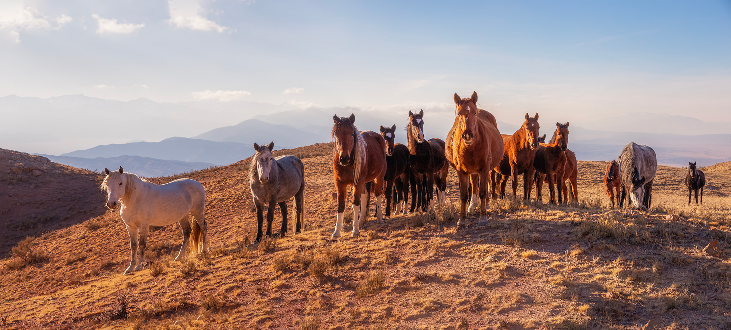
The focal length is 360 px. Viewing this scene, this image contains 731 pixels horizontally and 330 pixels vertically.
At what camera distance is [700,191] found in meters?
22.9

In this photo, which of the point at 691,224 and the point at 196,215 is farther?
the point at 196,215

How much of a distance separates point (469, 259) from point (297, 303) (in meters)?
2.97

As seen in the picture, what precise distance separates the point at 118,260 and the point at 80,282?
84.3 inches

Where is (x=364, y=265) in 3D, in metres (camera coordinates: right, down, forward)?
(-0.01, 1.82, 6.41)

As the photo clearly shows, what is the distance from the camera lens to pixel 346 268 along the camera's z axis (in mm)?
6348

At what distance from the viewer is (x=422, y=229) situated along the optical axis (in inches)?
316

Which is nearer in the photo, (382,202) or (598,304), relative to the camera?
(598,304)

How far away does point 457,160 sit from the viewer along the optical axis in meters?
7.90

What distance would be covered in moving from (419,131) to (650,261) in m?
5.72

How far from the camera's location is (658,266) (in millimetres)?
5211

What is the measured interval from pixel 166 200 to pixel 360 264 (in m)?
5.56

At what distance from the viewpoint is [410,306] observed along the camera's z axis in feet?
16.3

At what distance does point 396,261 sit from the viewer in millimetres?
6410

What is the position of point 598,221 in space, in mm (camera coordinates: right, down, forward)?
(4327, 1049, 6617)

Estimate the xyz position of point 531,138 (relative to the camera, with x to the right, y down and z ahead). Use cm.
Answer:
(465, -74, 998)

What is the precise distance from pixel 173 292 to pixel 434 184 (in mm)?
8733

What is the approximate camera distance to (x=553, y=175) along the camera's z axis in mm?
11297

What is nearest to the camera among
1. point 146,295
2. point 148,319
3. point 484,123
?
point 148,319

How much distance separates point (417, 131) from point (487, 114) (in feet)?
6.61

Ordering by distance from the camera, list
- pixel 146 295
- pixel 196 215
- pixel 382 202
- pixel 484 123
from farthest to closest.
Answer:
pixel 382 202 > pixel 196 215 > pixel 484 123 > pixel 146 295

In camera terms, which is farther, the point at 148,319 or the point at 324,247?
the point at 324,247

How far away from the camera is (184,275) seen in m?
7.23
